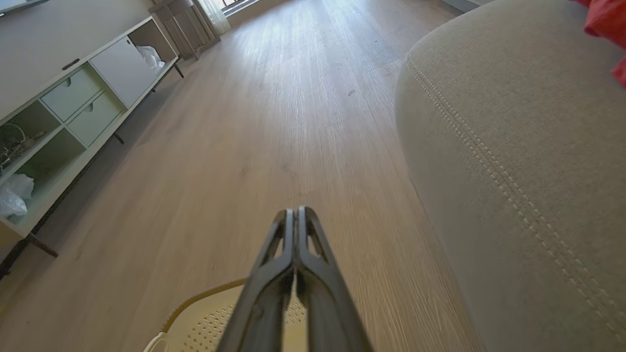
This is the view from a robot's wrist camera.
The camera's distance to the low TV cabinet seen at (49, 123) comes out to 1.29 m.
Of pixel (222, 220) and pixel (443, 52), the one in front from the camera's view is pixel (443, 52).
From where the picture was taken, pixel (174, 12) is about 2.59 m away.
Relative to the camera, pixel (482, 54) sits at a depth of 0.33 m.
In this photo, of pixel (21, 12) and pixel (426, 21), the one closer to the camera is pixel (426, 21).
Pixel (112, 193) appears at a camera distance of 1.38 m.
